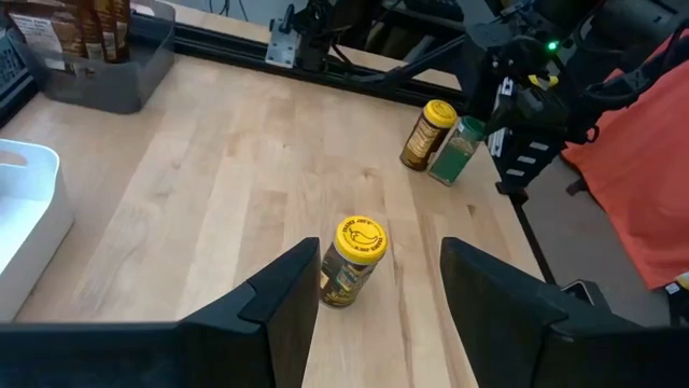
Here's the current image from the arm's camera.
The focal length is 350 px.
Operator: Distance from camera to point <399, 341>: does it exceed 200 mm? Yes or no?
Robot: Yes.
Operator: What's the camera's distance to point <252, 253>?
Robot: 398 mm.
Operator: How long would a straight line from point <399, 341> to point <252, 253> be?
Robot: 190 mm.
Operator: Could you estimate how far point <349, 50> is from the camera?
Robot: 787 mm.
